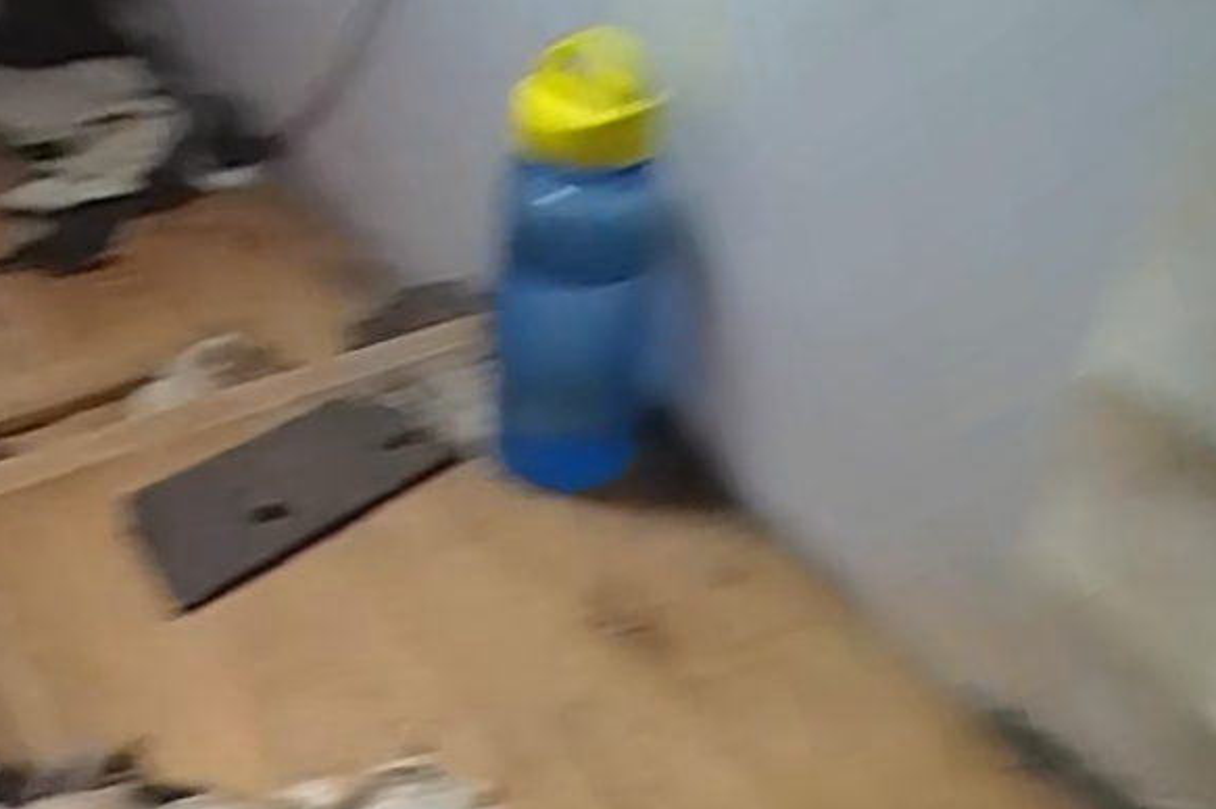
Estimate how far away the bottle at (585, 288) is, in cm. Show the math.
Edges: (585, 28), (582, 493)
Physical size ≈ 23.6 cm
Size in pixels = √((585 - 582)² + (493 - 28)²) = 465 px
Focal length ≈ 1160 px
Depth = focal length × physical size / size in pixels = 1160 × 23.6 / 465 = 58.9 cm
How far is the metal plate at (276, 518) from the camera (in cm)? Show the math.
Edges: (155, 569), (421, 422)
Physical size ≈ 15.7 cm
Size in pixels = √((421 - 155)² + (569 - 422)²) = 304 px
Depth = focal length × physical size / size in pixels = 1160 × 15.7 / 304 = 59.9 cm
